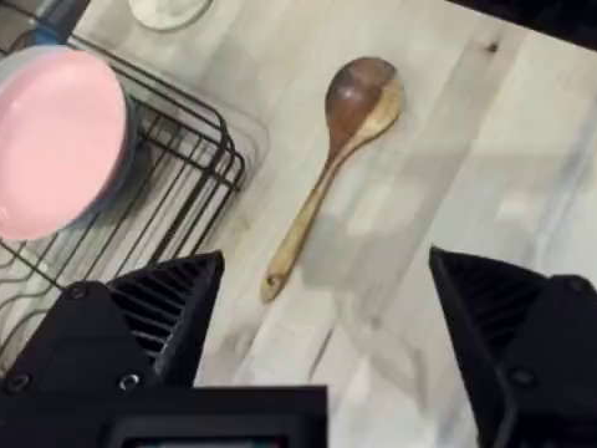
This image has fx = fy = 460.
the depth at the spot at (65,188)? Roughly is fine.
428 mm
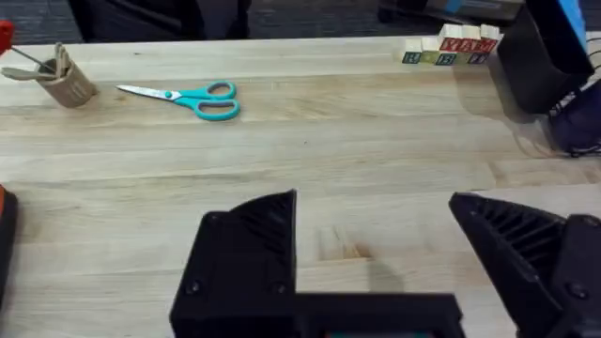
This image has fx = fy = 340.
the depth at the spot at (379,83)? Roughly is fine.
598 mm
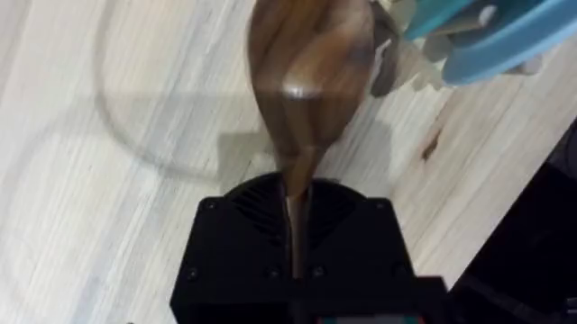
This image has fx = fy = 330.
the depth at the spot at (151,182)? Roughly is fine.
200 mm
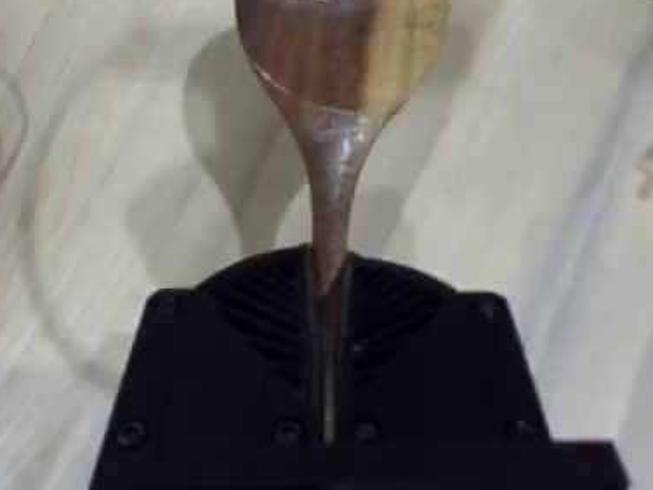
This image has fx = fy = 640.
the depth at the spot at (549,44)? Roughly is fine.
312 mm
